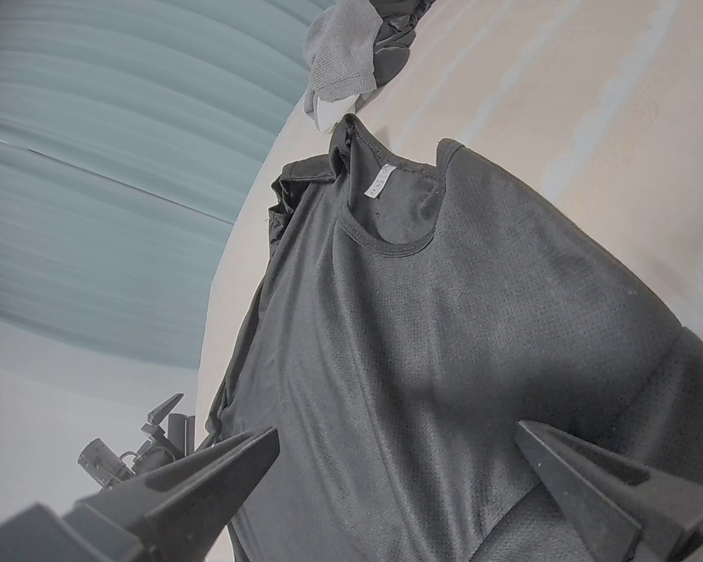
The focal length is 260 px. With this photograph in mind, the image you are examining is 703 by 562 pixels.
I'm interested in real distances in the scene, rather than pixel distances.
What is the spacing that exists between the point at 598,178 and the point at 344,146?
20.2 centimetres

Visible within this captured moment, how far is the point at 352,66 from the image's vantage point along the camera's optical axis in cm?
26.1

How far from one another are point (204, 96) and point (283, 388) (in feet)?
5.151

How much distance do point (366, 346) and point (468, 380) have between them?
0.066 meters

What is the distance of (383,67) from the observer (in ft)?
0.873

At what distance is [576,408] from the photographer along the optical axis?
0.195 feet

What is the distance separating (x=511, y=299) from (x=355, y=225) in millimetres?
128

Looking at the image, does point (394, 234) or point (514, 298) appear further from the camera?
point (394, 234)

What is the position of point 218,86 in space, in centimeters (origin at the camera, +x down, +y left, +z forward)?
(-101.1, 72.1, 111.9)

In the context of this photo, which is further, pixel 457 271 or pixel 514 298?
pixel 457 271

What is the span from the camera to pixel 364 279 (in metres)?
0.178

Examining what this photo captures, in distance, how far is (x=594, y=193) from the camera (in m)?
0.075

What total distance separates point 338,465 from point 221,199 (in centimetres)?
168.5

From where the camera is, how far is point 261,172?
3.456 feet

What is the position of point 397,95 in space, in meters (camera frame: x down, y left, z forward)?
(-0.203, -0.043, 0.246)

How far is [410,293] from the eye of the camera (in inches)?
5.69

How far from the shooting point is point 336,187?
10.81 inches

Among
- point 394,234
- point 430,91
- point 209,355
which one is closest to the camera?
point 394,234

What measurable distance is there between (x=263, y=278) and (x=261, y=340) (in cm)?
9.7

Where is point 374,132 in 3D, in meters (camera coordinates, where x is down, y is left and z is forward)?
(-0.158, -0.020, 0.255)

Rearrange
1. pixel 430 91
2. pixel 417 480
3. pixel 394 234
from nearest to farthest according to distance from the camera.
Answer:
pixel 417 480 < pixel 394 234 < pixel 430 91

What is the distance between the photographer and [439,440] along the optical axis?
0.098m
